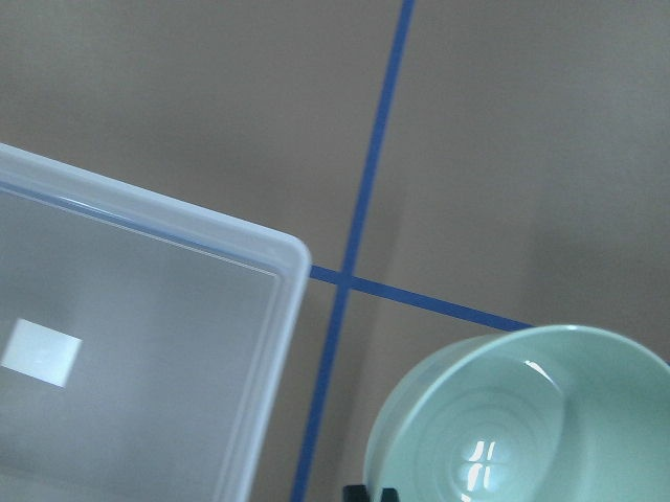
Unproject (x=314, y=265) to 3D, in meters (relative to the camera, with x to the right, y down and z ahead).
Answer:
(-0.016, 0.009, 0.374)

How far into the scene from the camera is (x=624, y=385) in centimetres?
19.5

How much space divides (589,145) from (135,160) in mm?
372

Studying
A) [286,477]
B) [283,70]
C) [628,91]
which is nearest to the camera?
[286,477]

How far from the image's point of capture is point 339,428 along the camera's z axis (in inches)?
14.24

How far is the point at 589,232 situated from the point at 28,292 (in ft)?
1.433

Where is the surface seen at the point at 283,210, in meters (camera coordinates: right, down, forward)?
(-0.040, -0.033, 0.376)

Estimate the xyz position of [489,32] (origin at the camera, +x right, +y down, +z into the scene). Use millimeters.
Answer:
(132, -190, 418)

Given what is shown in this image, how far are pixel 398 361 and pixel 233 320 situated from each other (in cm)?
12.8

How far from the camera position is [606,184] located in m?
0.414

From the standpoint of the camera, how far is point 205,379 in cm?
35.3

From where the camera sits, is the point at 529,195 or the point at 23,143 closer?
the point at 23,143

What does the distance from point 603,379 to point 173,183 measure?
305 mm

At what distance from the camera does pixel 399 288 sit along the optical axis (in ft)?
1.248

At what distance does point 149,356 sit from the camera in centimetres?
35.0

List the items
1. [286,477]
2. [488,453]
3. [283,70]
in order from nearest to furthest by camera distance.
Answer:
[488,453], [286,477], [283,70]

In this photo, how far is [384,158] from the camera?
391mm

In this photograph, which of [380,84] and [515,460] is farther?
[380,84]

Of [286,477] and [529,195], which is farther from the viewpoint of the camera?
[529,195]

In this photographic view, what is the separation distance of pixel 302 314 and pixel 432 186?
5.78 inches

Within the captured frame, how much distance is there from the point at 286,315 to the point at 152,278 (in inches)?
3.99

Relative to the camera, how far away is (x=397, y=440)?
169mm

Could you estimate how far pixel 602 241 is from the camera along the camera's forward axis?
408 mm
